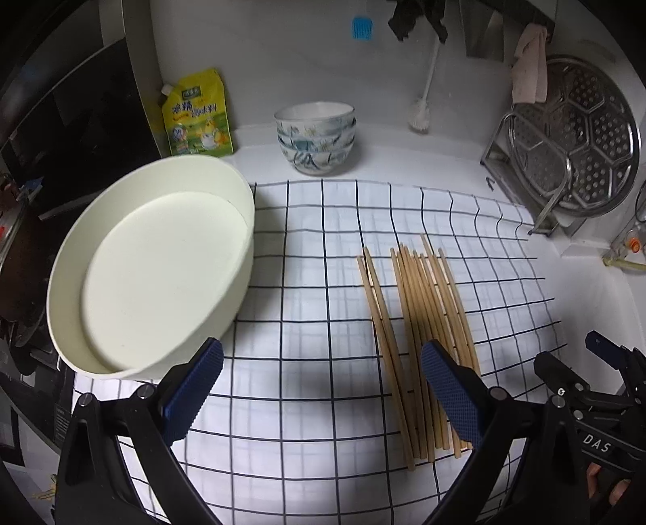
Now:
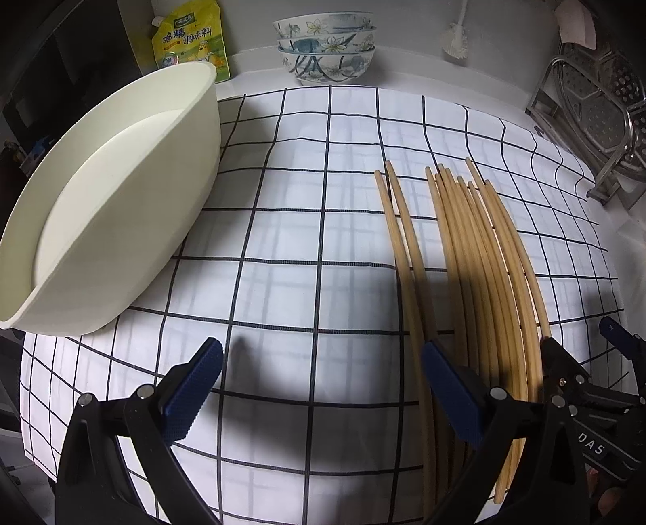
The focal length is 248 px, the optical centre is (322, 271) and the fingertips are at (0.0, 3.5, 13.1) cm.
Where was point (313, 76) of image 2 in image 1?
[307, 167]
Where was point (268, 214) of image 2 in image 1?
[292, 290]
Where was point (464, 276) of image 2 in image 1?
[414, 320]
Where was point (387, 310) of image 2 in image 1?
[369, 344]
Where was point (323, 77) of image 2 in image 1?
[315, 168]
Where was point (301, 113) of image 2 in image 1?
[302, 206]
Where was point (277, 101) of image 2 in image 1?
[283, 194]
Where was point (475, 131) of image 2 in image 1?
[429, 208]
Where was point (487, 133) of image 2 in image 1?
[438, 207]
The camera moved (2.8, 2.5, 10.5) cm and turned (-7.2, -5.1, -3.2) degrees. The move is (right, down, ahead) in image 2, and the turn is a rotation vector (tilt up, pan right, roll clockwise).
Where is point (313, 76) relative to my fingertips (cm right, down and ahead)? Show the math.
Same point in image 1: (307, 167)
Lens distortion: too large to triangulate
Depth by eye: about 21.6 cm
Right of the camera: about -1.1 cm
Down from the camera: about -21.9 cm
Offset = (right, down, depth) - fingertips = (-1.1, -21.9, 21.6) - (0.0, 3.5, 13.1) = (-1.1, -25.4, 8.5) cm
Between the fingers? no
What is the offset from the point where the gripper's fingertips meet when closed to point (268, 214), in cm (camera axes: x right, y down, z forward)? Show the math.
Same point in image 1: (292, 290)
Lens distortion: small
With the camera's turn undone = (292, 290) rotated by (7.2, 5.1, 3.2) degrees = (314, 258)
Parallax in x = 314 - 268 = 46 px
Pixels from centre = 314 - 322 = -8 px
Depth = (focal length * move right - pixels from centre * move ahead) / parallax = (248 * 2.8 - (-8) * 10.5) / 46 = (694.4 - (-84)) / 46 = 778.4 / 46 = 16.9 cm
Right of the camera: about -3.8 cm
Down from the camera: about -4.0 cm
Offset = (right, down, depth) - fingertips = (-3.8, -4.0, 16.9) - (0.0, 3.5, 13.1) = (-3.8, -7.5, 3.8) cm
Between the fingers? no
